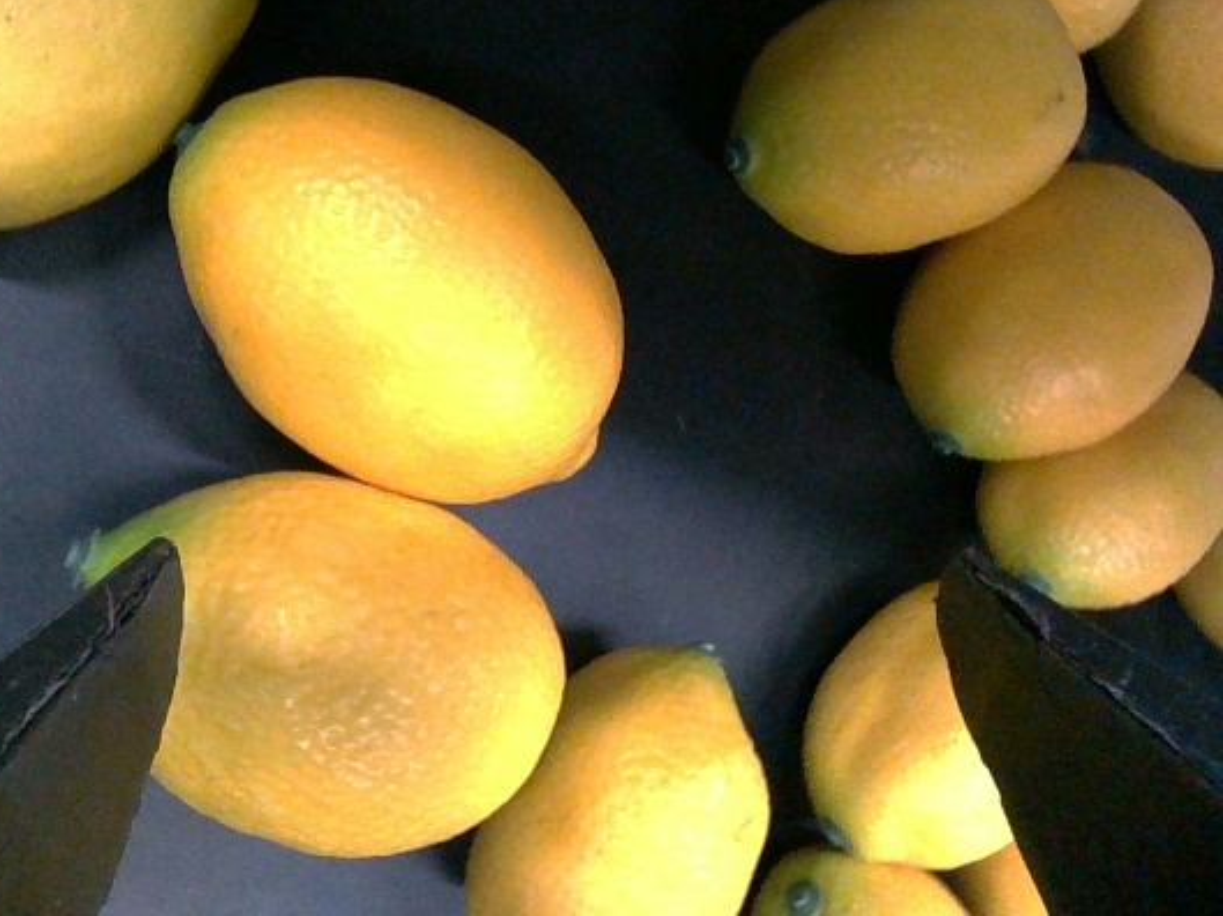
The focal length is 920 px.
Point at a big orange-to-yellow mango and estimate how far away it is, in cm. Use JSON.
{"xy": [394, 292], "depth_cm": 13.7}
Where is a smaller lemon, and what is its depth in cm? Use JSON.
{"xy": [912, 109], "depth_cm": 18.9}
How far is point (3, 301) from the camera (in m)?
0.162
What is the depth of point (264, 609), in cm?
13.7
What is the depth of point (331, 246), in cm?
13.6
